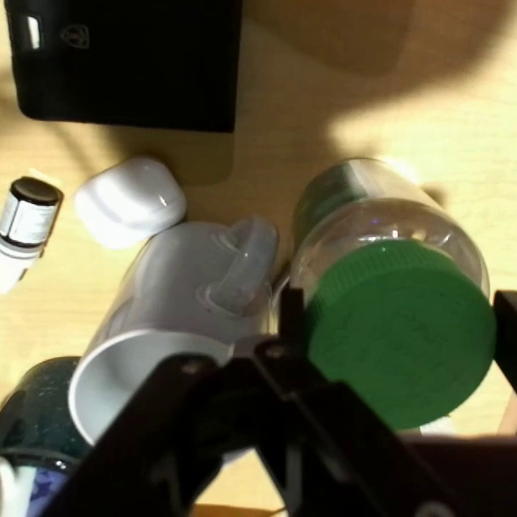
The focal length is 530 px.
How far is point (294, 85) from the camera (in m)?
0.290
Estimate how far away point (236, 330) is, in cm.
22.6
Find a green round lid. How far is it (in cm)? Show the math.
Position in the image: (400, 314)
Opposite edges: (327, 270), (477, 386)
Span in the image = sqrt((477 - 327)^2 + (386 - 270)^2) = 190 px
Real span ≈ 5.7 cm
Distance from the camera = focal length * real span / span in the image = 530 * 5.7 / 190 = 15.9 cm
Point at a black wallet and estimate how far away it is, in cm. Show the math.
Position in the image: (126, 62)
Opposite edges: (12, 66), (237, 66)
Span in the image = 237 - 12 = 225 px
Real span ≈ 10.7 cm
Distance from the camera = focal length * real span / span in the image = 530 * 10.7 / 225 = 25.2 cm
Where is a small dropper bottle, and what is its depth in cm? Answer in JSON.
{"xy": [33, 198], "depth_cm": 29.1}
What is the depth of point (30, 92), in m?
0.257
